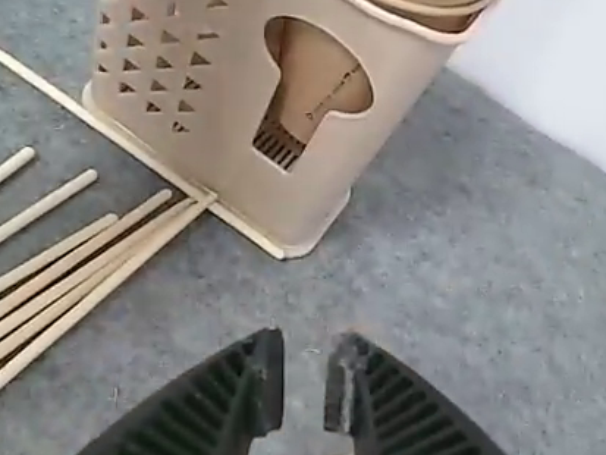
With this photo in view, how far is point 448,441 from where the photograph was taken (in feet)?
0.317

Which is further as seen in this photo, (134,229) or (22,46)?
(22,46)

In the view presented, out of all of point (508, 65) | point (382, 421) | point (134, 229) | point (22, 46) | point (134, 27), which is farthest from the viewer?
point (508, 65)

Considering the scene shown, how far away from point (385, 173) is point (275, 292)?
0.107 metres

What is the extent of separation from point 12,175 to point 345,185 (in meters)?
0.151

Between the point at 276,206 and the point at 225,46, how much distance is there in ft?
0.275

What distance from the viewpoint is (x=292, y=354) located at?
310 millimetres

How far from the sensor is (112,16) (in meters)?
0.287

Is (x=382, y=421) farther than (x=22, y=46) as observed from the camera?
No

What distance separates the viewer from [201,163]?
32.5 centimetres

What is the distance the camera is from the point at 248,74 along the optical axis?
0.871 ft

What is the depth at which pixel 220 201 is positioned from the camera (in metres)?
0.335

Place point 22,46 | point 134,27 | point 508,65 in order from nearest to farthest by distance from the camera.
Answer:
point 134,27, point 22,46, point 508,65

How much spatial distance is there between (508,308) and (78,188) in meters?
0.234

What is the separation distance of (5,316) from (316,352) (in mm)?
135

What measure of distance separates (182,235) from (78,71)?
0.347 feet

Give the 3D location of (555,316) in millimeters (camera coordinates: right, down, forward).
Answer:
(145, 51, 374)

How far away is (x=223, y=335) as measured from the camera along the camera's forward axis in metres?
0.305

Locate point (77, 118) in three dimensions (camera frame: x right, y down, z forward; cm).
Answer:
(-11.2, -5.4, 33.5)

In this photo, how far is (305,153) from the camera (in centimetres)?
28.2

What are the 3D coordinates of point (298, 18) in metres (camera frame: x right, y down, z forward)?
(-0.001, -0.074, 0.234)

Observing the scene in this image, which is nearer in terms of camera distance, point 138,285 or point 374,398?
point 374,398

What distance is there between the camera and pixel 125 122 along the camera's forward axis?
334 mm
